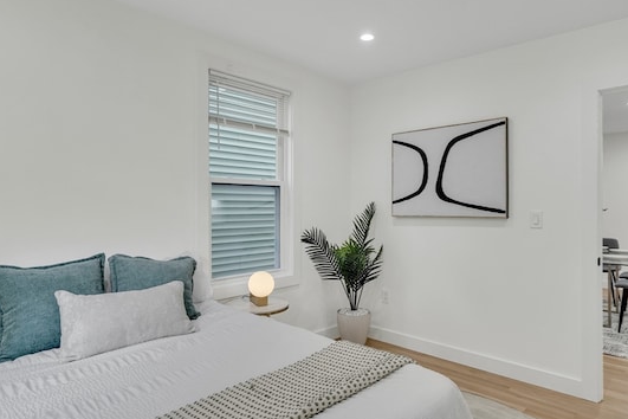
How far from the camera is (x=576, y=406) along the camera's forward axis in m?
2.52

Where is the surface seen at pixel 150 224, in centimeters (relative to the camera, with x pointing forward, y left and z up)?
(256, 102, -9)

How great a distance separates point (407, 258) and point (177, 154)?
213 centimetres

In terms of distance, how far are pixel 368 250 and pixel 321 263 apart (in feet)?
1.46

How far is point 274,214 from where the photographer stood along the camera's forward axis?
3.46 meters

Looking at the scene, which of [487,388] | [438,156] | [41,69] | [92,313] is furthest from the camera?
[438,156]

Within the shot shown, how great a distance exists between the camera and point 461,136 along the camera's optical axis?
3.18 m

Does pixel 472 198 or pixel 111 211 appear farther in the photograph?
pixel 472 198

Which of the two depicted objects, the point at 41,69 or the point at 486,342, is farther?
the point at 486,342

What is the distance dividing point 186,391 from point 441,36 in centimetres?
268

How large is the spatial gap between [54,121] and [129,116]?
1.31 feet

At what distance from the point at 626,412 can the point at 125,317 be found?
9.66 ft

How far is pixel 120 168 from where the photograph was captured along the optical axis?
244 centimetres

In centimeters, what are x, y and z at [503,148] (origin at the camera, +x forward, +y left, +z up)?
(297, -143, 46)

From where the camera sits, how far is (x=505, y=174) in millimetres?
2963

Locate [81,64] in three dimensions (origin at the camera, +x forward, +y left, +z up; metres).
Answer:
(2.29, 1.31, 0.81)

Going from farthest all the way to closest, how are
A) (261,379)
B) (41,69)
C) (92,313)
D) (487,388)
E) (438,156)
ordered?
(438,156), (487,388), (41,69), (92,313), (261,379)

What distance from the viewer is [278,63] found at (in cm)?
332

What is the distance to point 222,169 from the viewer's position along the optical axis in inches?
120

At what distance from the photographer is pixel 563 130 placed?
2.72 meters

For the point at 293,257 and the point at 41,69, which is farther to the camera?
the point at 293,257

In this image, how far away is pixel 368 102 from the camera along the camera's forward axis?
12.7ft

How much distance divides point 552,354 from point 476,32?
231 centimetres
